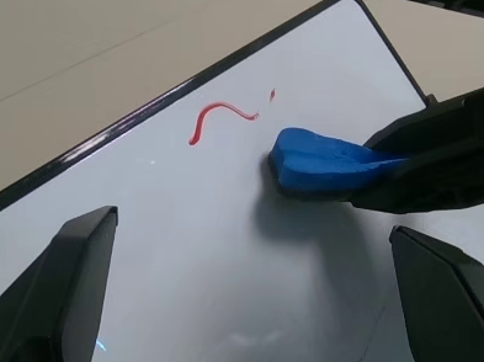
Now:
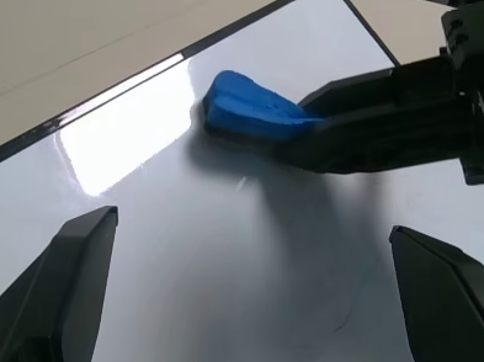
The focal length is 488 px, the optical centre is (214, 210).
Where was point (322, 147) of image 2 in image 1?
moved
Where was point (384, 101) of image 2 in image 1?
moved
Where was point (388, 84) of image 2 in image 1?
moved
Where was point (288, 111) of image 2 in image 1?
moved
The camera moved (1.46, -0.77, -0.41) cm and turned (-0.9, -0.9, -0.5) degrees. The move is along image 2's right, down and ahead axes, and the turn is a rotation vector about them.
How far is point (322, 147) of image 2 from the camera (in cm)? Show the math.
Match in image 1: it moved, so can't triangulate
Estimated depth ≈ 21.7 cm
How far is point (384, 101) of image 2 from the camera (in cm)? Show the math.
Match in image 1: it moved, so can't triangulate
Estimated depth ≈ 21.0 cm
